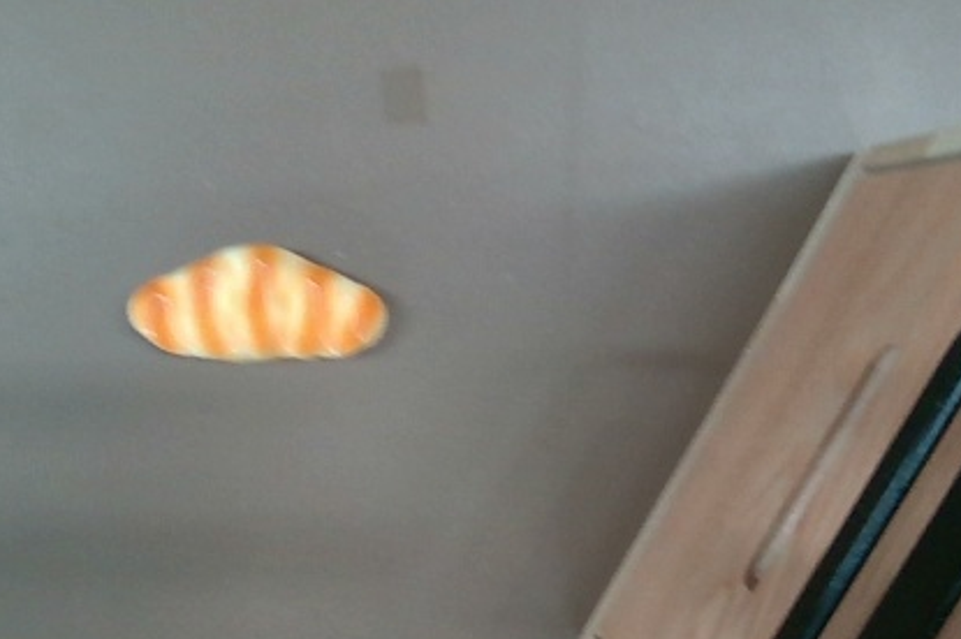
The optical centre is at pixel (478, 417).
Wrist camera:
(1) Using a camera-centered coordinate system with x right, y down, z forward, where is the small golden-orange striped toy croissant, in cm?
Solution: (-12.1, -6.1, 47.2)
